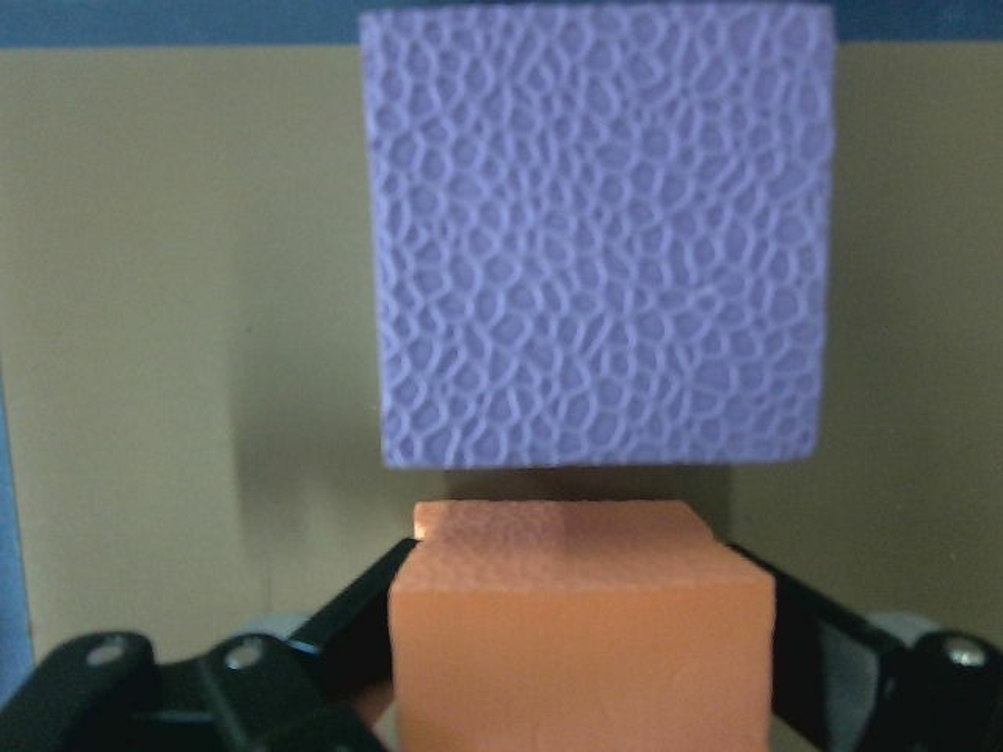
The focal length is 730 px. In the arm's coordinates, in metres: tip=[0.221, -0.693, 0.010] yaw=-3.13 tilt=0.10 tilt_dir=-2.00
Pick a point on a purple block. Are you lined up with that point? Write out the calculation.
Purple block: pixel (601, 176)
Spot straight below the gripper: (567, 551)
Offset right in the image ≈ 0.000 m
Offset up in the image ≈ 0.071 m
Image right, in the arm's axes = (cos(yaw), sin(yaw)) = (cos(-3.13), sin(-3.13)) = (-1.000, -0.012)
Image up, in the arm's axes = (-sin(yaw), cos(yaw)) = (0.012, -1.000)
Move = offset right · image right + offset up · image up = 0.000 · (-1.000, -0.012) + 0.071 · (0.012, -1.000) = (0.001, -0.071) m
New position = tip + move = (0.221, -0.693) + (0.001, -0.071) = (0.222, -0.764) m
Distance to move = √(0.001² + (-0.071)²) = 0.071 m
Lined up (within 0.02 m)? 0.071 ≥ 0.02, so no
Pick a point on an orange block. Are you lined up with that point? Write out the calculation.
Orange block: pixel (558, 625)
Spot straight below the gripper: (567, 551)
Offset right in the image ≈ -0.005 m
Offset up in the image ≈ 0.007 m, ignoring height (the point only appears below the landing spot because of the viewpoint)
Image right, in the arm's axes = (cos(yaw), sin(yaw)) = (cos(-3.13), sin(-3.13)) = (-1.000, -0.012)
Image up, in the arm's axes = (-sin(yaw), cos(yaw)) = (0.012, -1.000)
Move = offset right · image right + offset up · image up = -0.005 · (-1.000, -0.012) + 0.007 · (0.012, -1.000) = (0.005, -0.007) m
New position = tip + move = (0.221, -0.693) + (0.005, -0.007) = (0.226, -0.700) m
Distance to move = √(0.005² + (-0.007)²) = 0.009 m
Lined up (within 0.02 m)? 0.009 < 0.02, so yes
